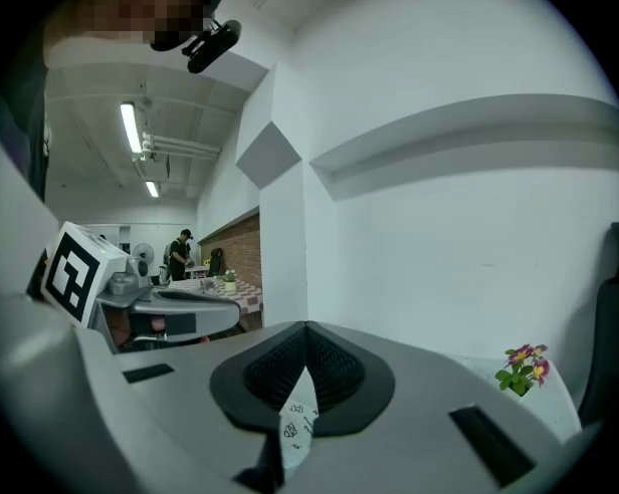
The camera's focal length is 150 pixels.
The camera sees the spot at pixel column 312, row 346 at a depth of four inches.
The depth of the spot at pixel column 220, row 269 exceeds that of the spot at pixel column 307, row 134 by sixty-one inches.
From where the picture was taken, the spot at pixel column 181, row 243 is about one hundred four inches away.
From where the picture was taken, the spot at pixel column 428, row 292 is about seventeen inches away.
